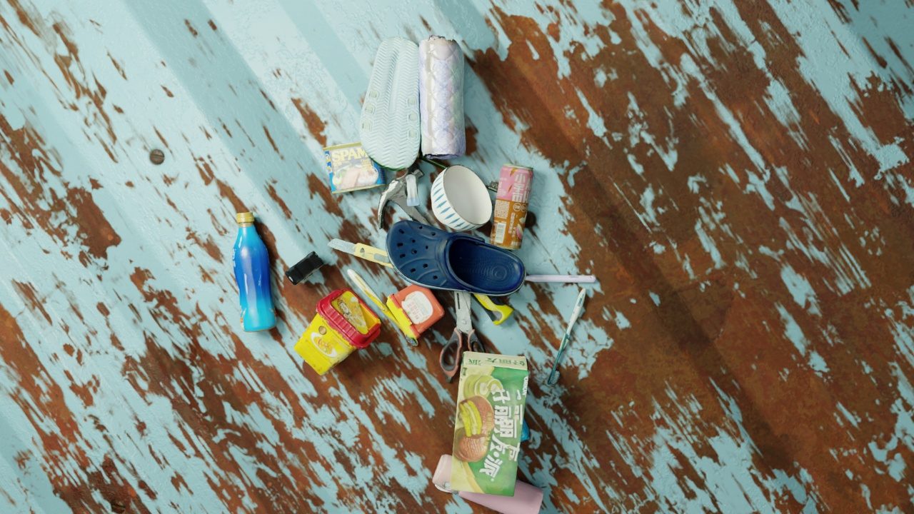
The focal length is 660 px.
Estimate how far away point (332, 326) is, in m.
1.130
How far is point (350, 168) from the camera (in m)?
1.147
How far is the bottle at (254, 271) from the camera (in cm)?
120.9
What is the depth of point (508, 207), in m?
1.125
